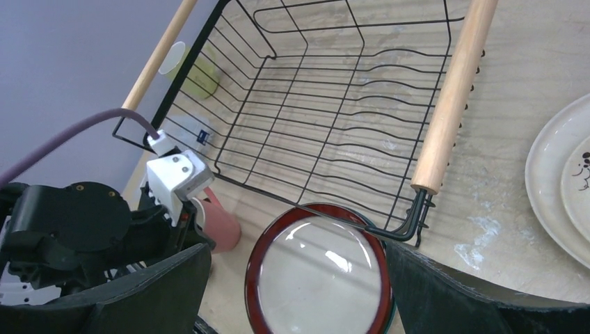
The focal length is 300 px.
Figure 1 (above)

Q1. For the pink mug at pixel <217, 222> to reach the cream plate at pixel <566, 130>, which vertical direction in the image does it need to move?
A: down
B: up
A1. B

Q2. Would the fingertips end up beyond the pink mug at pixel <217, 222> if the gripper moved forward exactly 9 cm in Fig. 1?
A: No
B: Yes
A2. A

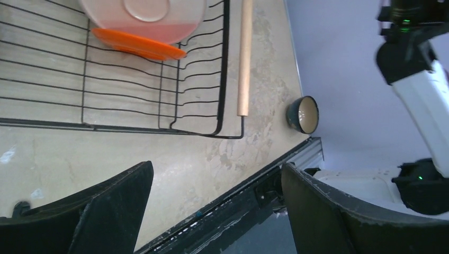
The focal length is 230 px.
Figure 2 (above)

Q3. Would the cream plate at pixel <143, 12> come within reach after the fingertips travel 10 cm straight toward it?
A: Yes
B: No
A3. B

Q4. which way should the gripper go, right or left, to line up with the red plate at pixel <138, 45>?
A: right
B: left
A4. B

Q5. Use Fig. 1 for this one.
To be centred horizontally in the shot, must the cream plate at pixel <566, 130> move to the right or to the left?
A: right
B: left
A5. B

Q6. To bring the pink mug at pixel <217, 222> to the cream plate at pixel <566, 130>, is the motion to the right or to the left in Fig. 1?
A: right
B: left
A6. A

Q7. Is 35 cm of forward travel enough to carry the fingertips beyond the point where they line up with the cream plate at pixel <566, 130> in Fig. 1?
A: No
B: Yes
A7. B

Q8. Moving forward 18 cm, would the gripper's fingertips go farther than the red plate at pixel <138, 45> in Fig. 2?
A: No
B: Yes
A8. A

